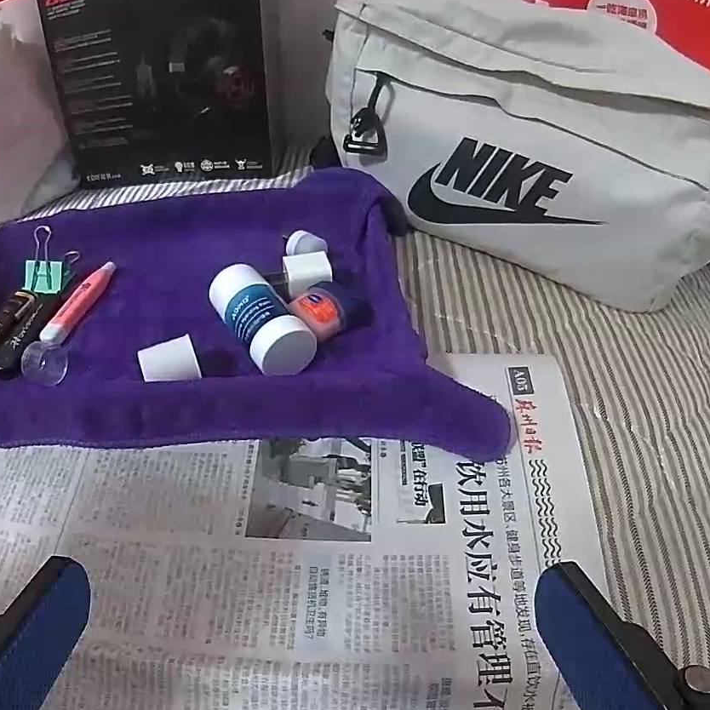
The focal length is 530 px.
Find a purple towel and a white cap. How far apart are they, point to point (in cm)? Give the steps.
Purple towel: pixel (132, 420), depth ≈ 26.8 cm
White cap: pixel (168, 359), depth ≈ 27.9 cm
Difference across the image ≈ 3.7 cm
Depth difference = 27.9 - 26.8 = 1.1 cm
Total distance = sqrt(difference across the image^2 + depth difference^2) = sqrt(3.7^2 + 1.1^2) = 3.9 cm
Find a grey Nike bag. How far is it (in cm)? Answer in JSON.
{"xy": [549, 147], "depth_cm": 29.6}
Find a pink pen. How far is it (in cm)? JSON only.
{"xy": [77, 311], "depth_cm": 33.9}
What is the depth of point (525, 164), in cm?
30.9
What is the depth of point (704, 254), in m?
0.288
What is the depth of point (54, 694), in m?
0.190
